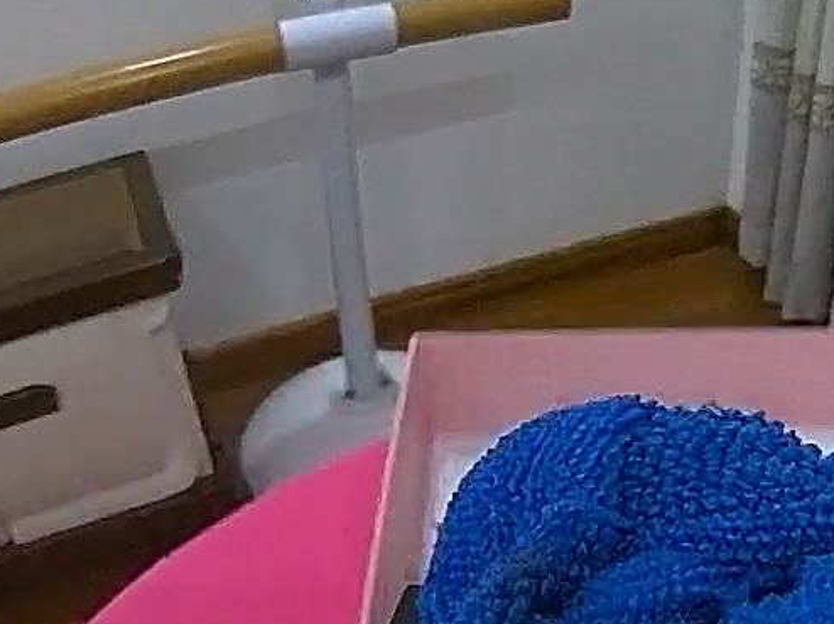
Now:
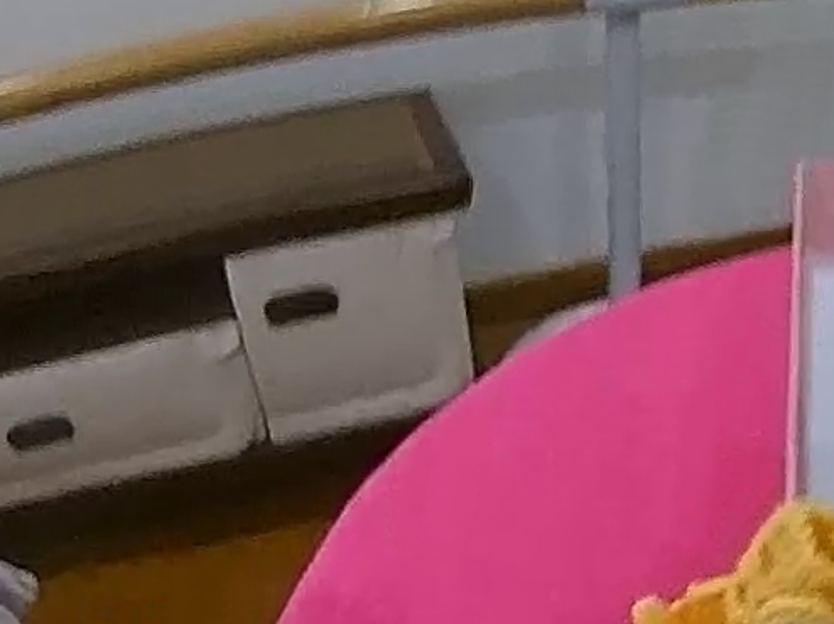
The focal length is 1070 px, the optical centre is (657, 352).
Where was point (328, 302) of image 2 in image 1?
[48, 400]
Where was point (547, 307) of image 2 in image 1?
[288, 368]
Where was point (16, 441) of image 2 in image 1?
out of view
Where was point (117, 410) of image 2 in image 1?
out of view
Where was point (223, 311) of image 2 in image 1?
out of view
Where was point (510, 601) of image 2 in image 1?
out of view
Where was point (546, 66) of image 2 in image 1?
[268, 115]
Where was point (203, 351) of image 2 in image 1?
out of view
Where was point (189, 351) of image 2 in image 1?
out of view
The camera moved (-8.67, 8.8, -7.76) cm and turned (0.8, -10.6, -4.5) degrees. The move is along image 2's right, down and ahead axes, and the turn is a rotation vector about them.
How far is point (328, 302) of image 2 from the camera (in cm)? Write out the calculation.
In image 1: (48, 400)
Lens distortion: too large to triangulate
Estimated depth ~ 132.0 cm
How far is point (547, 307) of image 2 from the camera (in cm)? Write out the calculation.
In image 1: (288, 368)
Lens distortion: too large to triangulate
Estimated depth ~ 183.9 cm
